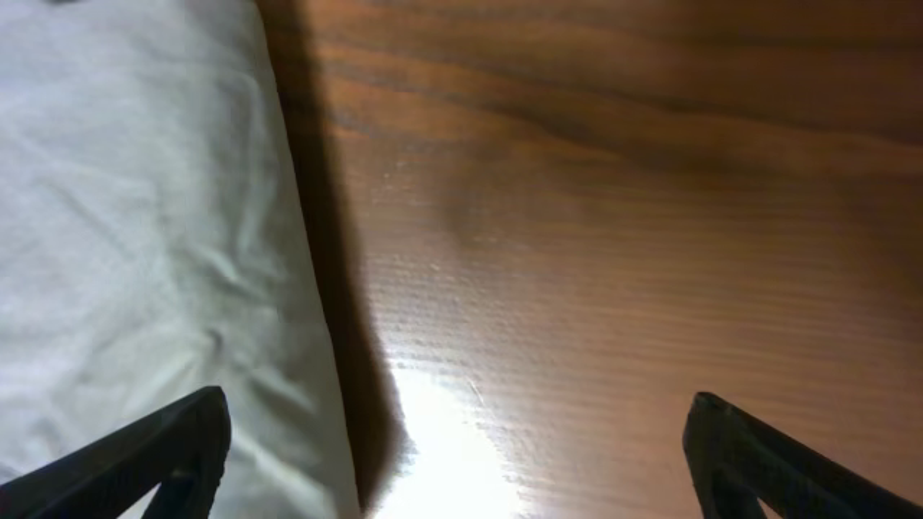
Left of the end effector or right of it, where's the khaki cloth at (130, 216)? For the khaki cloth at (130, 216), it's left.
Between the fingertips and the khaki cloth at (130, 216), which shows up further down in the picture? The fingertips are further down in the picture.
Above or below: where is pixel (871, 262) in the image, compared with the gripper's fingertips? In the image, pixel (871, 262) is above the gripper's fingertips.
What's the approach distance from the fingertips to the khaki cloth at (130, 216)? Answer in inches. Around 4.3 in forward.
